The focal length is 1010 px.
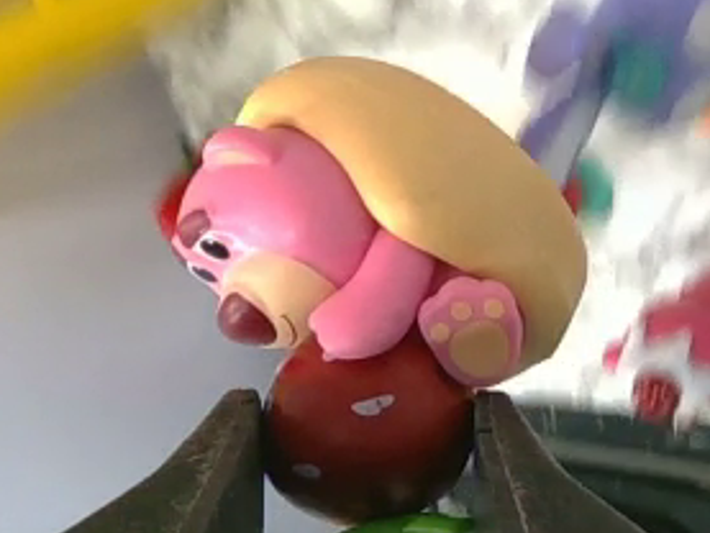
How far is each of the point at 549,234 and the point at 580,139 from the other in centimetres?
5.1

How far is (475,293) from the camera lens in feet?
0.45

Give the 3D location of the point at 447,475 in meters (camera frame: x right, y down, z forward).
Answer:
(0.013, 0.029, 0.137)

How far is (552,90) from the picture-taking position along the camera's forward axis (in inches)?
7.42

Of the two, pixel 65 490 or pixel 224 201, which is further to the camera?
pixel 65 490

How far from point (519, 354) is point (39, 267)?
0.59 metres

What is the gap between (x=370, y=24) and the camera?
416 mm

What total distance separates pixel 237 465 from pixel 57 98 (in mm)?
625

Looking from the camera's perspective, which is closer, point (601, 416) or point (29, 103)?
point (601, 416)

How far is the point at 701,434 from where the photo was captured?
1.181ft

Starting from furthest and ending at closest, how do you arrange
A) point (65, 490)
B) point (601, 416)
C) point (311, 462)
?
1. point (65, 490)
2. point (601, 416)
3. point (311, 462)

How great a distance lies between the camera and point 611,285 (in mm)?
361

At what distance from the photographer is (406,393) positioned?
0.439 ft

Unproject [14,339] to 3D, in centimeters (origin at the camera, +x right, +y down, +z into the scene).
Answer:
(-22.6, 4.9, 68.2)

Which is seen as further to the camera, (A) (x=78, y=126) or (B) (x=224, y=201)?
(A) (x=78, y=126)

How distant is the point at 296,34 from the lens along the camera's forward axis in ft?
1.56

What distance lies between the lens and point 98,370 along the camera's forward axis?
70.3 centimetres

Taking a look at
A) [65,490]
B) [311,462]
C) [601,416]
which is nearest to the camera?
[311,462]

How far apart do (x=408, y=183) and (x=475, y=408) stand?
3.3 cm

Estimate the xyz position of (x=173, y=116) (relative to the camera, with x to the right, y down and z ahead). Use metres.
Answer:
(-0.126, -0.104, 0.713)

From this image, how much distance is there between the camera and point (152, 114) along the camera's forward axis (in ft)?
2.37

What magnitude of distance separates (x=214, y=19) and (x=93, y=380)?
27.9 cm
